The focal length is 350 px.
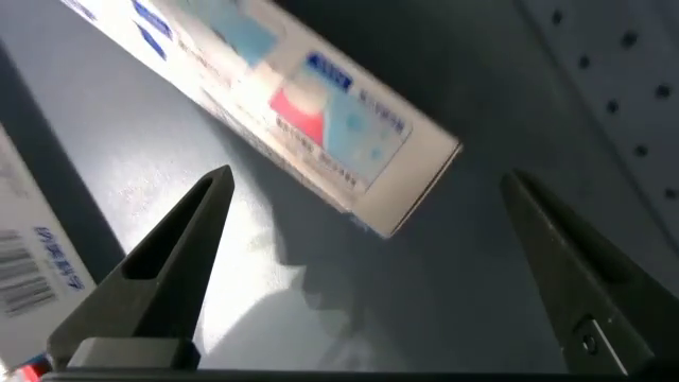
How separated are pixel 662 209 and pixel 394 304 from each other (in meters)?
0.140

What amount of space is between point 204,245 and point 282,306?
0.084m

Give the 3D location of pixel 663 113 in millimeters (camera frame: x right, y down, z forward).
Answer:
(138, -33, 145)

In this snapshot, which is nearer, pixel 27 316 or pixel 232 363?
pixel 27 316

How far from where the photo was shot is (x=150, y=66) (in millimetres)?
165

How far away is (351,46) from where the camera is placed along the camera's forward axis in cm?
17.4

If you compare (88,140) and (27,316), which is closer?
(27,316)

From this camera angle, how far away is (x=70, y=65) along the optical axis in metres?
0.167

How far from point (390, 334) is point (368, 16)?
0.524ft

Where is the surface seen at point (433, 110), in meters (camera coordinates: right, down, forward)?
(0.048, -0.041, 0.174)

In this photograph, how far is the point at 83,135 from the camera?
0.166 m

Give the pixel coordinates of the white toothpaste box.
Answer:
[318, 117]

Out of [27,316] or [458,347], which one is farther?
[458,347]

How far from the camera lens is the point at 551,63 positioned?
0.175 meters

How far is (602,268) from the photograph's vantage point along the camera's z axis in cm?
7.9

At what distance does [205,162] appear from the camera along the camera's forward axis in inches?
6.64

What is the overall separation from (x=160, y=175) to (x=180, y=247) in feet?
0.323

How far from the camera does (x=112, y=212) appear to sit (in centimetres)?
16.6
